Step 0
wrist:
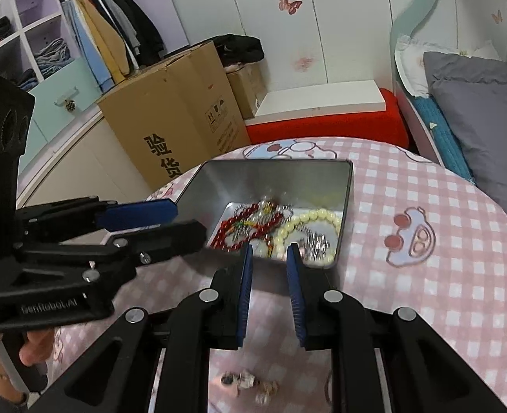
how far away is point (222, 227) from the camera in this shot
255 millimeters
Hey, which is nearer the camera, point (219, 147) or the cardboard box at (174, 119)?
the cardboard box at (174, 119)
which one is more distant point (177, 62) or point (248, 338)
point (177, 62)
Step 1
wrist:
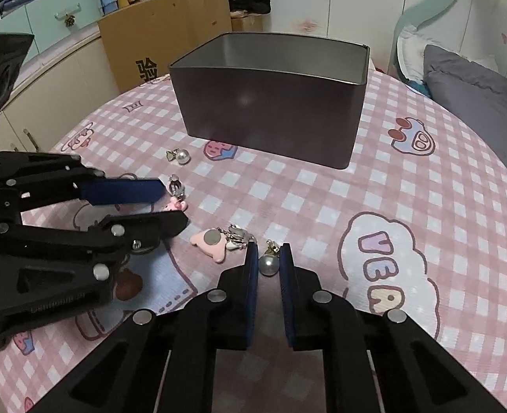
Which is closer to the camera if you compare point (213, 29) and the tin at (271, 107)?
the tin at (271, 107)
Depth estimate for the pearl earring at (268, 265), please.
123 millimeters
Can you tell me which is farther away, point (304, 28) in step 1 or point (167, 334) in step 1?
point (304, 28) in step 1
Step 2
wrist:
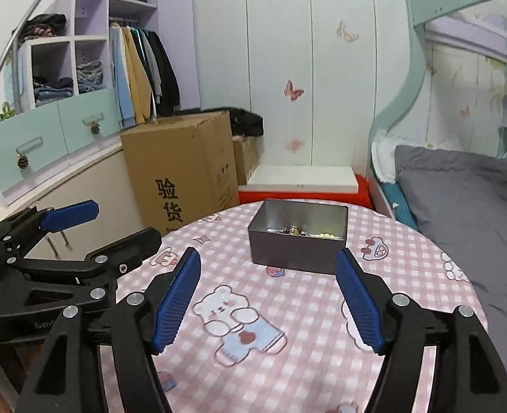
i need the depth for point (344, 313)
274 millimeters
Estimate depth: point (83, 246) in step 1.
83 millimeters
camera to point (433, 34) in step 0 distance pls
732 millimeters
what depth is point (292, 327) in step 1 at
71 millimeters
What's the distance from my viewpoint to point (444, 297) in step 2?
251 millimeters
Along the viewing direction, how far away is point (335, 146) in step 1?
151 millimeters
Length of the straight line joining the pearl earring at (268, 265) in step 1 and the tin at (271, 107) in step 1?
97 millimeters
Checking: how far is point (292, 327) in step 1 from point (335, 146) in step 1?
119 millimeters
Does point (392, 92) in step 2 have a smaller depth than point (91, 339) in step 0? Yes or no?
no
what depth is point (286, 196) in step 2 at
1316 millimeters
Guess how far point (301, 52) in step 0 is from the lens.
1082 millimeters
